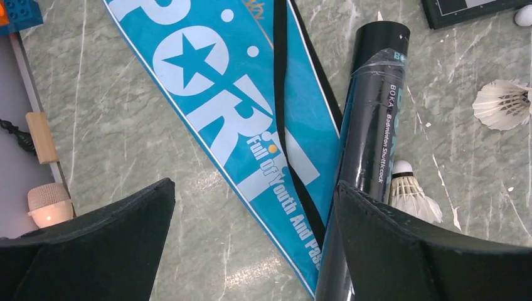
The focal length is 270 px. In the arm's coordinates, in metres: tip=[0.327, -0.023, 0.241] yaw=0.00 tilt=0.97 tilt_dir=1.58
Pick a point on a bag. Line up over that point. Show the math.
Bag: at (207, 81)
Going straight down, the gripper lands at: (264, 179)
Gap right in the picture ≈ -0.079 m
Gap up in the picture ≈ 0.133 m
Picture right, in the arm's axes = (cos(yaw), sin(yaw)) = (cos(0.00), sin(0.00)) = (1.000, 0.000)
Picture up, in the arm's axes = (-sin(yaw), cos(yaw)) = (0.000, 1.000)
Move = gap right * picture right + gap up * picture up = -0.079 * (1.000, 0.000) + 0.133 * (0.000, 1.000) = (-0.079, 0.133) m
New position = tip + move = (0.327, -0.023) + (-0.079, 0.133) = (0.248, 0.110) m
Length of the move = sqrt((-0.079)^2 + 0.133^2) = 0.155 m
Lined up to begin with (within 0.02 m)? 0.155 >= 0.02, so no
